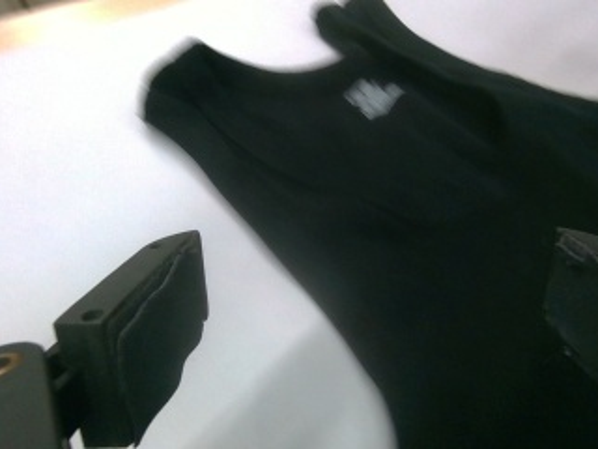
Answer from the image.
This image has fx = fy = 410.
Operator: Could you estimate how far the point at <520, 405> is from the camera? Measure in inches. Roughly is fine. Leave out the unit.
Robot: 5
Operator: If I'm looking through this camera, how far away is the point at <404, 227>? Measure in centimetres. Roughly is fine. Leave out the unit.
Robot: 18
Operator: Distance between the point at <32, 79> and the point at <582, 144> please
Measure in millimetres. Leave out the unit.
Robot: 319
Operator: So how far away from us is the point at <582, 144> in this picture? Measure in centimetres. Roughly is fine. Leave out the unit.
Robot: 21
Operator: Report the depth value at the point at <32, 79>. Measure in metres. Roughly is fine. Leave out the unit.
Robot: 0.25
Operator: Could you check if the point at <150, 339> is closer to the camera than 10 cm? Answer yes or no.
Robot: Yes
